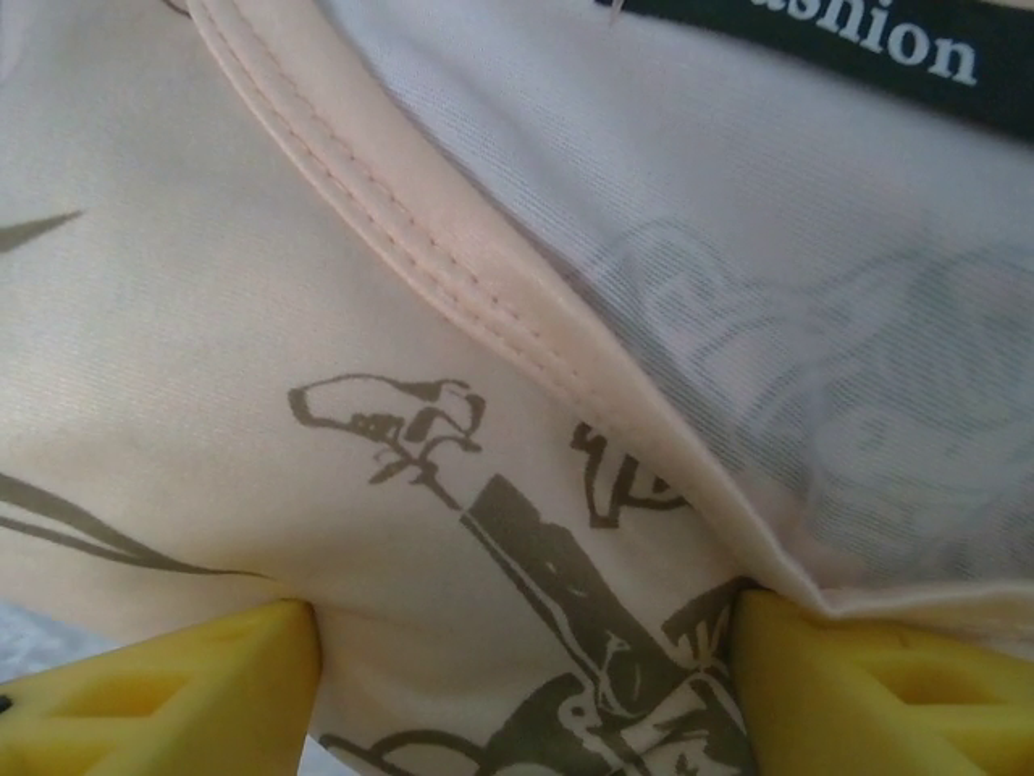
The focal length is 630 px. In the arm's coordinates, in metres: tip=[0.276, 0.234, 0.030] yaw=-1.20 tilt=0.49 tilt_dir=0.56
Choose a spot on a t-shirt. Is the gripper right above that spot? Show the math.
T-shirt: pixel (404, 322)
Where the gripper would land: (526, 627)
Offset right in the picture ≈ -0.014 m
Offset up in the picture ≈ 0.044 m
Picture right, in the arm's axes = (cos(yaw), sin(yaw)) = (cos(-1.20), sin(-1.20)) = (0.362, -0.932)
Picture up, in the arm's axes = (-sin(yaw), cos(yaw)) = (0.932, 0.362)
Move = offset right × picture right + offset up × picture up = -0.014 × (0.362, -0.932) + 0.044 × (0.932, 0.362) = (0.036, 0.029) m
Goal = tip + move = (0.276, 0.234) + (0.036, 0.029) = (0.312, 0.263) m
Length of the move = √(0.036² + 0.029²) = 0.046 m
Lined up (within 0.02 m)? 0.046 ≥ 0.02, so no
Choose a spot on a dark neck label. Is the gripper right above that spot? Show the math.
Dark neck label: pixel (840, 42)
Where the gripper would land: (526, 627)
Offset right in the picture ≈ 0.049 m
Offset up in the picture ≈ 0.086 m
Picture right, in the arm's axes = (cos(yaw), sin(yaw)) = (cos(-1.20), sin(-1.20)) = (0.362, -0.932)
Picture up, in the arm's axes = (-sin(yaw), cos(yaw)) = (0.932, 0.362)
Move = offset right × picture right + offset up × picture up = 0.049 × (0.362, -0.932) + 0.086 × (0.932, 0.362) = (0.098, -0.015) m
Goal = tip + move = (0.276, 0.234) + (0.098, -0.015) = (0.374, 0.219) m
Length of the move = √(0.098² + (-0.015)²) = 0.099 m
Lined up (within 0.02 m)? 0.099 ≥ 0.02, so no
